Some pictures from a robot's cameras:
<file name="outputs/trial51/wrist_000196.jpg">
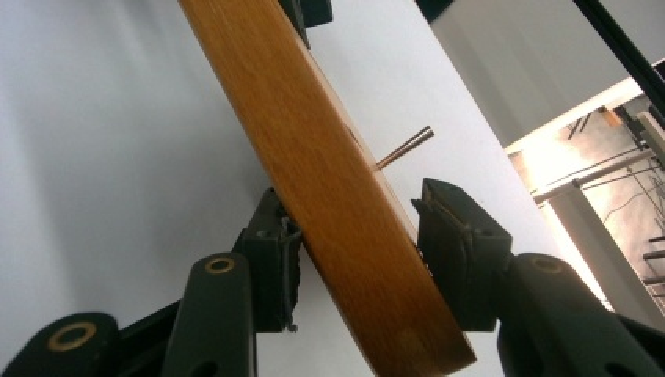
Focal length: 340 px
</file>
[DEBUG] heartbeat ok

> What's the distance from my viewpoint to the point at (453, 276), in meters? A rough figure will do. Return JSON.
{"result_m": 0.08}
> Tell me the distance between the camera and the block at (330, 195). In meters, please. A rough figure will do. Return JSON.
{"result_m": 0.08}
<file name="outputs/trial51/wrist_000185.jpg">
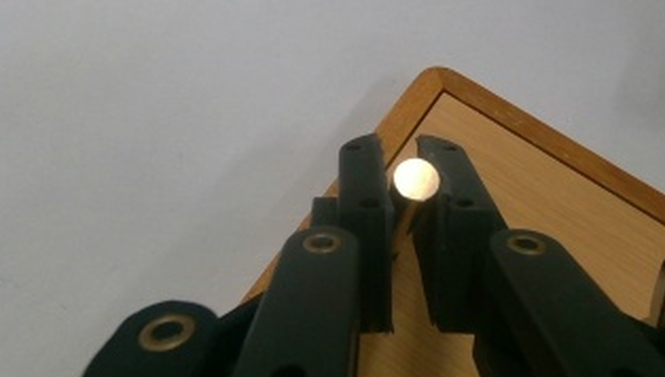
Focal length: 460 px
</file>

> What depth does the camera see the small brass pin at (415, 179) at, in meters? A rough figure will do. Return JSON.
{"result_m": 0.09}
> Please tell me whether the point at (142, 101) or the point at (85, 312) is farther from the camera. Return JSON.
{"result": "point at (142, 101)"}
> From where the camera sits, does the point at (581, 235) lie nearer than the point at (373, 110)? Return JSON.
{"result": true}
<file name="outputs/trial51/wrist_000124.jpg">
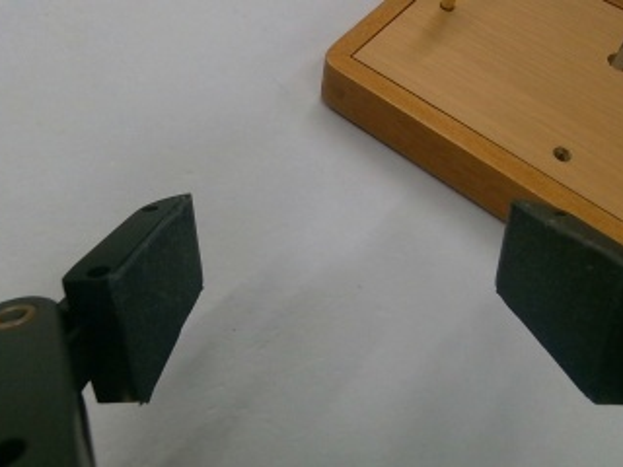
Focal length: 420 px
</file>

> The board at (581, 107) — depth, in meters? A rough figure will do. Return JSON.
{"result_m": 0.14}
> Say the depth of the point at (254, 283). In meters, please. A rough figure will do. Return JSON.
{"result_m": 0.13}
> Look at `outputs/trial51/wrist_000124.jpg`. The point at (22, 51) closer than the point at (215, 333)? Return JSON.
{"result": false}
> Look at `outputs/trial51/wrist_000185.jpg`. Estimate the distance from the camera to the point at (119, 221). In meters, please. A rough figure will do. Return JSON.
{"result_m": 0.13}
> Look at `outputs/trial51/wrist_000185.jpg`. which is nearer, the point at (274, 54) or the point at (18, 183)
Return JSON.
{"result": "point at (18, 183)"}
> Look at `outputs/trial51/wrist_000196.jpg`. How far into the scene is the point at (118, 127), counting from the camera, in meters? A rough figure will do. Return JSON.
{"result_m": 0.16}
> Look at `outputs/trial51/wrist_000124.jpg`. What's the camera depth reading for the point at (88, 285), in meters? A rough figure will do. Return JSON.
{"result_m": 0.07}
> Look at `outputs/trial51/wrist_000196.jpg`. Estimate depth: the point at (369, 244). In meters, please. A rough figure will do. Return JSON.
{"result_m": 0.08}
